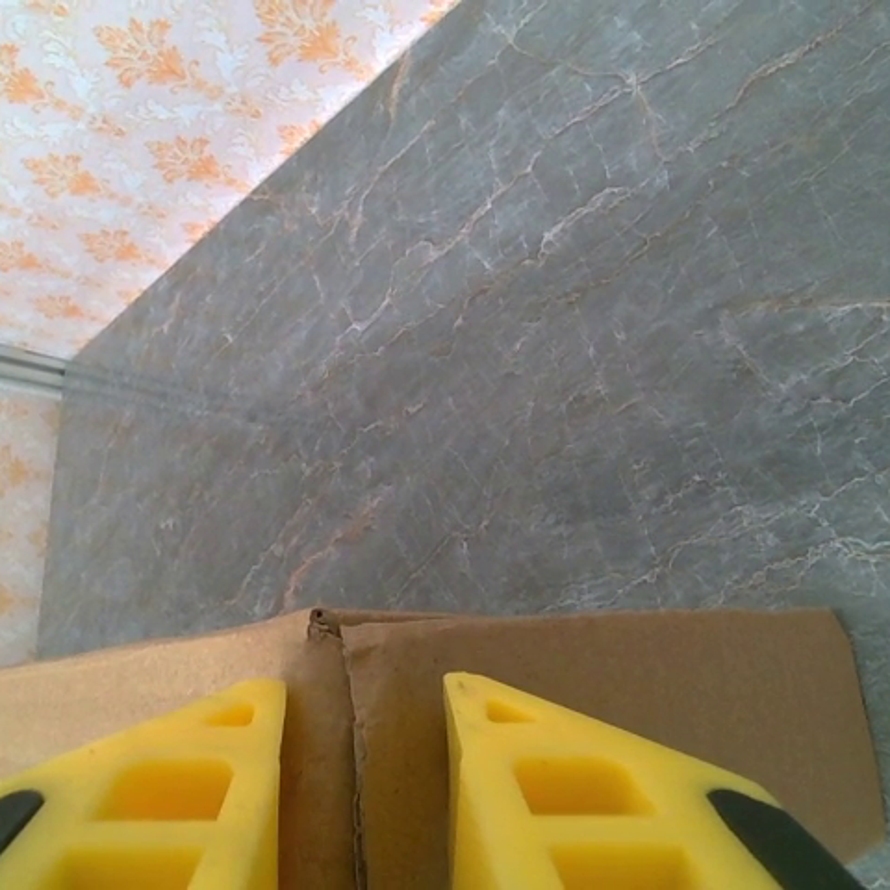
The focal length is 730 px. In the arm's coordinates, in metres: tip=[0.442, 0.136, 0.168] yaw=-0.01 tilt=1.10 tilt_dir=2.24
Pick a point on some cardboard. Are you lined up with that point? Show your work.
Cardboard: pixel (750, 690)
Where the gripper would land, going straight down: (375, 711)
Error right in the image ≈ 0.008 m
Error up in the image ≈ 0.001 m
Image right, in the arm's axes = (cos(yaw), sin(yaw)) = (cos(-0.01), sin(-0.01)) = (1.000, -0.010)
Image up, in the arm's axes = (-sin(yaw), cos(yaw)) = (0.010, 1.000)
Move = error right × image right + error up × image up = 0.008 × (1.000, -0.010) + 0.001 × (0.010, 1.000) = (0.008, 0.001) m
New position = tip + move = (0.442, 0.136) + (0.008, 0.001) = (0.450, 0.137) m
Length of the move = √(0.008² + 0.001²) = 0.008 m
Lined up (within 0.02 m)? 0.008 < 0.02, so yes
